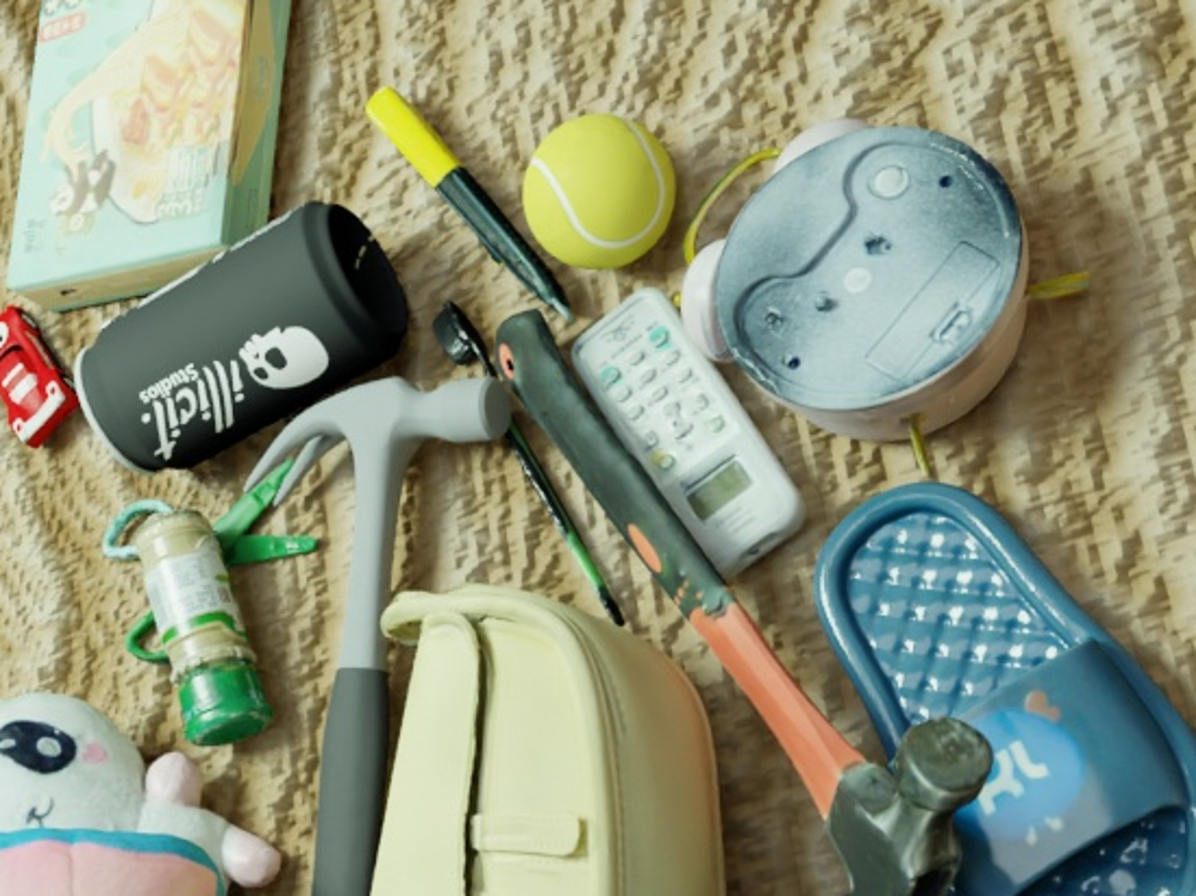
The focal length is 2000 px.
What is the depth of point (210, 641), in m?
0.910
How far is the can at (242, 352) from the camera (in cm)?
93.9
